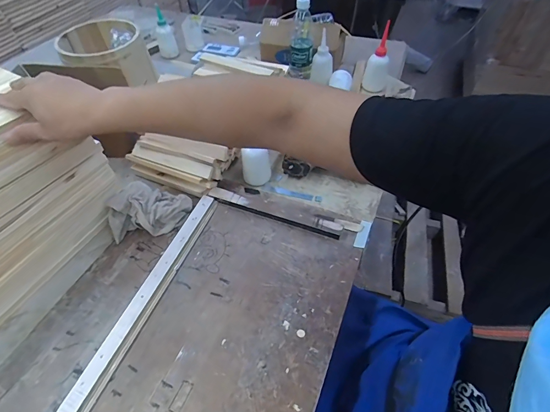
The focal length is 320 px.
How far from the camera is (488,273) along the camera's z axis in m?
0.25

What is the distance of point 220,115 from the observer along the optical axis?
0.37m

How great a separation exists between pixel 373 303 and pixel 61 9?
2024 millimetres

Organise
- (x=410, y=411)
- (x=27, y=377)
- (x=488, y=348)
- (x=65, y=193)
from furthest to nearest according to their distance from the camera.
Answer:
(x=65, y=193)
(x=27, y=377)
(x=410, y=411)
(x=488, y=348)

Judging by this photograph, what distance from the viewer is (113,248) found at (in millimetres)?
610

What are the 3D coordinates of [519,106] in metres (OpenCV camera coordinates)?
(0.177, -0.072, 0.231)

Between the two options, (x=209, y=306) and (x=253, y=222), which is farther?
(x=253, y=222)

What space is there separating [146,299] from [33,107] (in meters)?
0.32

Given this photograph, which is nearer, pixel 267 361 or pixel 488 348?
pixel 488 348

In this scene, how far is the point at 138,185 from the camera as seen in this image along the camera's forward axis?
25.64 inches

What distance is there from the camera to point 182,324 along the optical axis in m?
0.51

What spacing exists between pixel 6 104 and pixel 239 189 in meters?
0.40

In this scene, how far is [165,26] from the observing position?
1046 millimetres

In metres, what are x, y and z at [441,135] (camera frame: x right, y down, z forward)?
(0.135, -0.057, 0.258)

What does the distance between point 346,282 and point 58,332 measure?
0.47 metres

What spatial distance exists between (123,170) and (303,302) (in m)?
0.53

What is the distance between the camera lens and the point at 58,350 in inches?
19.35

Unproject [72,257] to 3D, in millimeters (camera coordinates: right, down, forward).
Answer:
(-372, 95, 586)

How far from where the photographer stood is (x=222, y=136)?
387mm

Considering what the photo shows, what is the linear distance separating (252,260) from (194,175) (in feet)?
0.72

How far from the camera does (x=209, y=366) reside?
0.47 m

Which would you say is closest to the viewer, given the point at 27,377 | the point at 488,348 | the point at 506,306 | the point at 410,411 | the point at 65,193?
the point at 506,306
